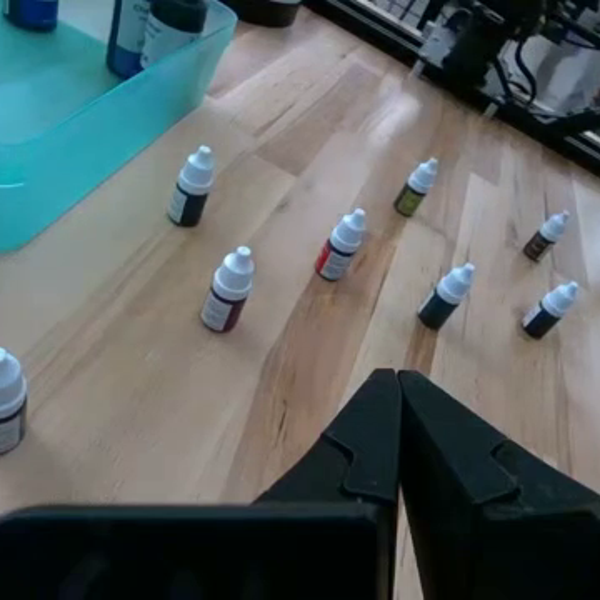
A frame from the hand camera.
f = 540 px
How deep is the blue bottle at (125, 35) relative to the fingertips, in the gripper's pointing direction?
304 millimeters.
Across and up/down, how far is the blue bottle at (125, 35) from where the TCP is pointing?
Left 165 millimeters and up 103 millimeters.
